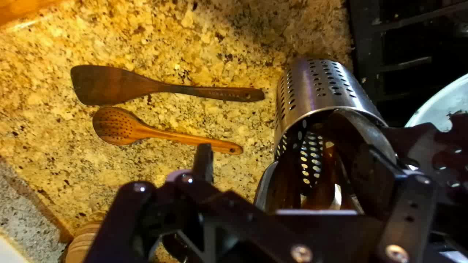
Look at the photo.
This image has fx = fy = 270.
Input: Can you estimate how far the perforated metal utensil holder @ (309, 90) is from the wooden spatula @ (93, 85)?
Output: approximately 37.8 cm
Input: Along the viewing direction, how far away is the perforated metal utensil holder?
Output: approximately 29.1 cm
